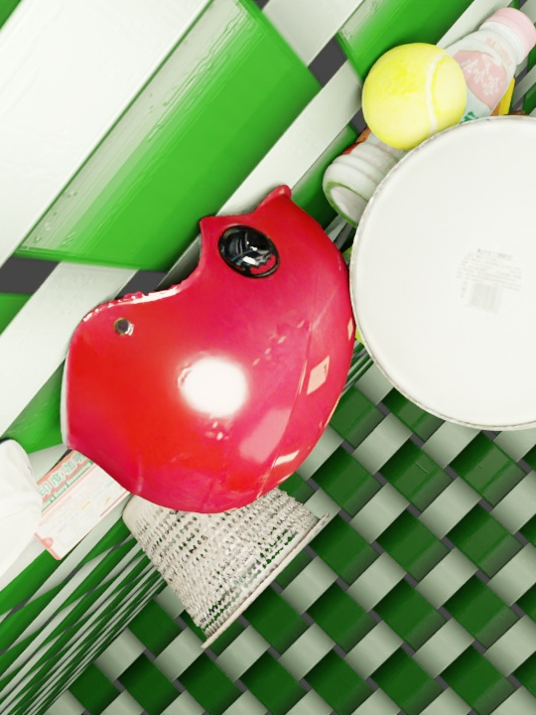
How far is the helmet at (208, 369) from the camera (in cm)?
61.1
